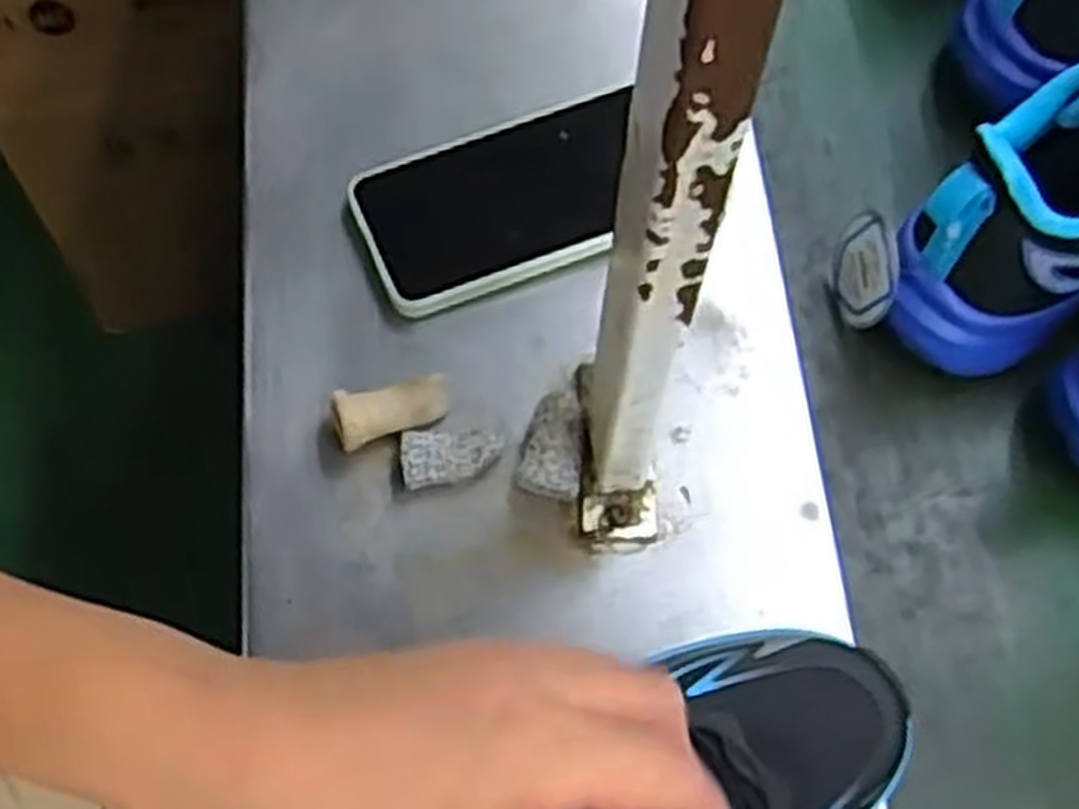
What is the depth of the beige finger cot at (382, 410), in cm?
47.1
